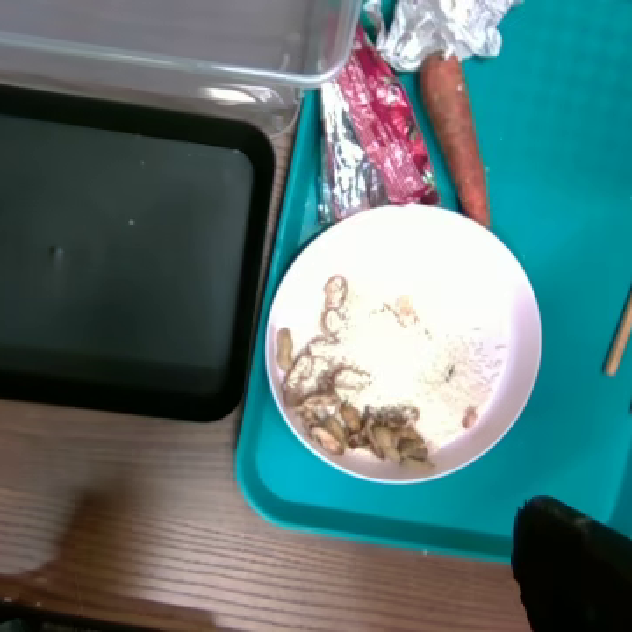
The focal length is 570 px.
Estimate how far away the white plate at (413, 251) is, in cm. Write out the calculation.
Physical size ~ 18.5 cm
Edges: (265, 344), (539, 344)
Size in pixels = 539 - 265 = 274 px
Distance = focal length * physical size / size in pixels = 570 * 18.5 / 274 = 38.5 cm
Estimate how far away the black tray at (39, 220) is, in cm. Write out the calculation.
Physical size ~ 19.8 cm
Edges: (13, 397), (49, 93)
Size in pixels = sqrt((49 - 13)**2 + (397 - 93)**2) = 306 px
Distance = focal length * physical size / size in pixels = 570 * 19.8 / 306 = 36.9 cm
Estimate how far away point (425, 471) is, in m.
0.393
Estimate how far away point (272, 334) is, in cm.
38.2
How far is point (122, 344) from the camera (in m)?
0.387
